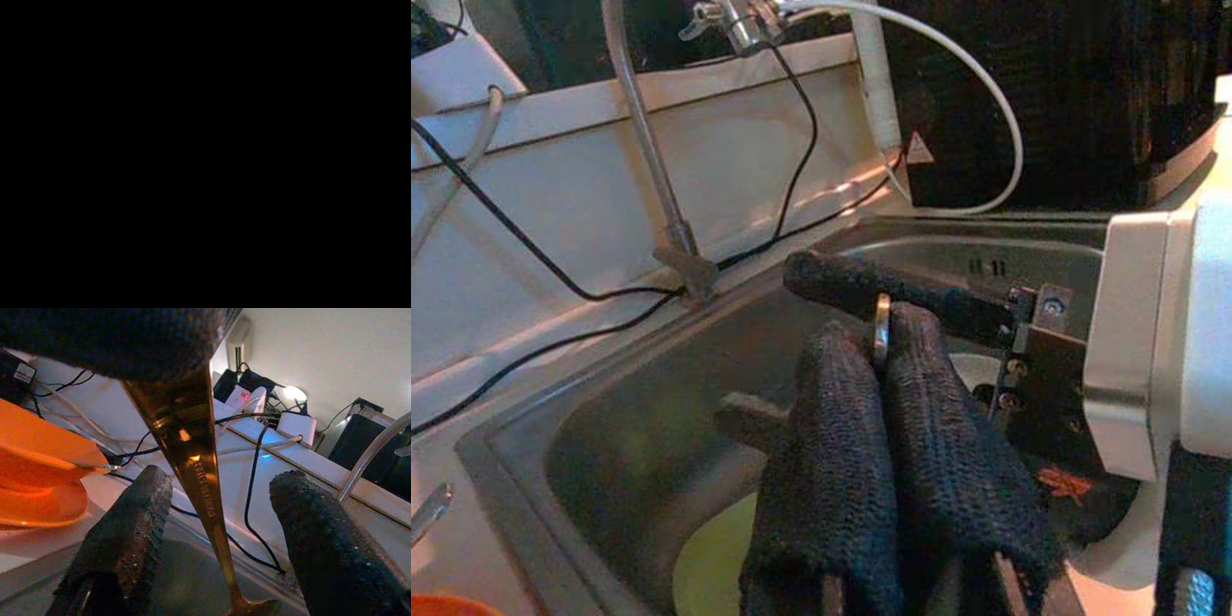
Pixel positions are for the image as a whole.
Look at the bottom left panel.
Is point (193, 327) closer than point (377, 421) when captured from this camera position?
Yes

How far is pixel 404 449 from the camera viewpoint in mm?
271

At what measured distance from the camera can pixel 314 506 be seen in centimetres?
7.4

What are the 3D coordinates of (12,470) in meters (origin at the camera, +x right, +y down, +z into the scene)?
(-0.174, 0.011, 0.228)

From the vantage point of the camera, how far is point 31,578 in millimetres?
180

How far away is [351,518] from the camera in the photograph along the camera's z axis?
7.2 centimetres

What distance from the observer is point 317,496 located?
78 mm

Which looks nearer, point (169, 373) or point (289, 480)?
point (169, 373)

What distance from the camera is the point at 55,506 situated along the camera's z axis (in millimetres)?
276

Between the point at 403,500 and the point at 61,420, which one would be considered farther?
the point at 61,420

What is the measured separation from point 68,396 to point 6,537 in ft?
1.50

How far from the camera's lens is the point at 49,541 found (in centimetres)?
23.0

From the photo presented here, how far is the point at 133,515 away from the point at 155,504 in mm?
10

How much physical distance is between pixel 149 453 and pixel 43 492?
26.1 centimetres

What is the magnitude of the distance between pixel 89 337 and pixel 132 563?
0.159 feet

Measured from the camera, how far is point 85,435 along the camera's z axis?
55.9 centimetres

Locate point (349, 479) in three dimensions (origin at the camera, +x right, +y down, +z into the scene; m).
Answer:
(0.245, 0.036, 0.437)
